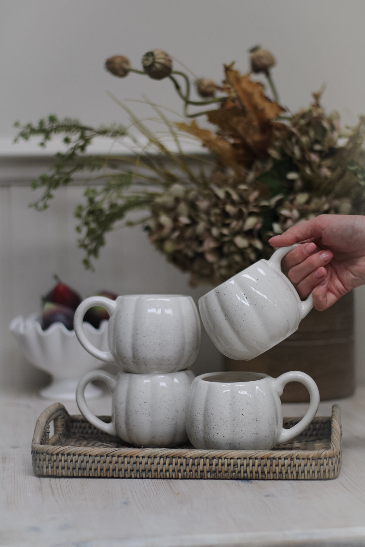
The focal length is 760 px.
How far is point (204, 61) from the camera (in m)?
1.253
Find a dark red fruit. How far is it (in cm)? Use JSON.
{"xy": [63, 295], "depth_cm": 112.3}
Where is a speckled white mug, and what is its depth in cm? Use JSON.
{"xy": [243, 410], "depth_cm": 71.7}
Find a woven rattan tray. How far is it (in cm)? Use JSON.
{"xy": [185, 459], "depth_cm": 71.7}
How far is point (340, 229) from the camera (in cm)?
79.8
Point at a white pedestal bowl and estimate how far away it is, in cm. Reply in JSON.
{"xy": [60, 354], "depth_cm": 107.6}
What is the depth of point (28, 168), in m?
1.223
